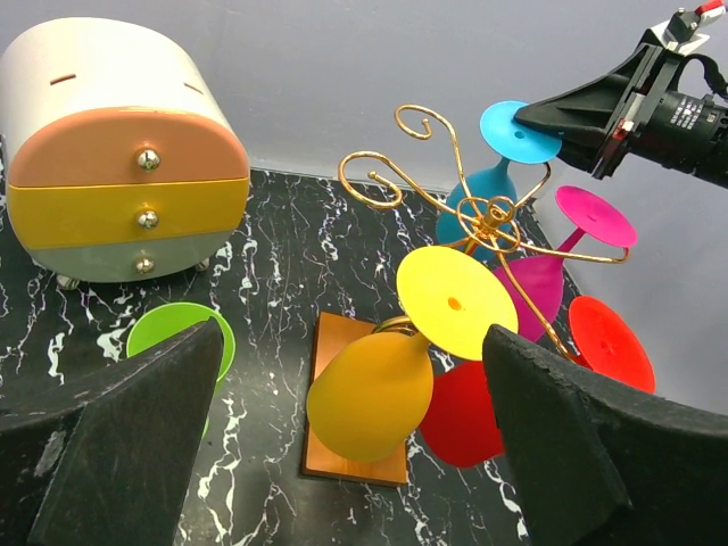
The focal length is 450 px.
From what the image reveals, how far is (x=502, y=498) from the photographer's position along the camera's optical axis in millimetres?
556

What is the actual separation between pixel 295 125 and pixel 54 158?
456 mm

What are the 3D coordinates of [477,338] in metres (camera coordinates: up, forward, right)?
(-0.033, 0.235, 0.064)

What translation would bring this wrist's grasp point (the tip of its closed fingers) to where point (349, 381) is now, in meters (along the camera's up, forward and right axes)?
(-0.052, 0.150, -0.002)

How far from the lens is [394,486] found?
1.693 feet

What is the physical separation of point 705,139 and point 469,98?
52.1cm

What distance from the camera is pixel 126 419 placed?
0.089 m

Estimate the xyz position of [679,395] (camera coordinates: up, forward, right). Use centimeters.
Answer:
(-20.8, 76.7, 56.4)

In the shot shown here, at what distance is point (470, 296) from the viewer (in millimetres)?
253

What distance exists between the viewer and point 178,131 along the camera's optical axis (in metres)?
0.412

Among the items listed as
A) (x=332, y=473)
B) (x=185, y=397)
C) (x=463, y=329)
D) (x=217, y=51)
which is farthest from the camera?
(x=217, y=51)

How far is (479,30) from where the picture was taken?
2.363 ft

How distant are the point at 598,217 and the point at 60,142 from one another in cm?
45.6

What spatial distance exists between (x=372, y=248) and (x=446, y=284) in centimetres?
51.4

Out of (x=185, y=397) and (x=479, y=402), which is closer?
(x=185, y=397)

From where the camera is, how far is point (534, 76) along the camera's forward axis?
2.667 ft

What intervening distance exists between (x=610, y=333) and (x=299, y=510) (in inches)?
13.85

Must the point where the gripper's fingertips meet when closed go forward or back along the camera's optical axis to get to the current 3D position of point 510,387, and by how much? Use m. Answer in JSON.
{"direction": "back", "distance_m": 0.026}

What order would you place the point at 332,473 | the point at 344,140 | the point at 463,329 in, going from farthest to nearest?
the point at 344,140 → the point at 332,473 → the point at 463,329

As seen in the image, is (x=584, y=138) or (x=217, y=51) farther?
(x=217, y=51)

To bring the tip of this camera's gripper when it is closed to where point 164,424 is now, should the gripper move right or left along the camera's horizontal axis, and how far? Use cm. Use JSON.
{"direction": "left", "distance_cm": 4.4}

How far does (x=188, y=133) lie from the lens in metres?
0.419

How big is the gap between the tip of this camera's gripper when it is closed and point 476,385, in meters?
0.229

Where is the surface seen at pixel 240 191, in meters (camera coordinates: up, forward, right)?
(0.096, 0.507, -0.131)

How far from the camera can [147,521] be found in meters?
0.098

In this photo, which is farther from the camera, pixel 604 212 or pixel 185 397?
pixel 604 212

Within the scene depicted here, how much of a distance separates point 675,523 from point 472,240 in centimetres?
28.4
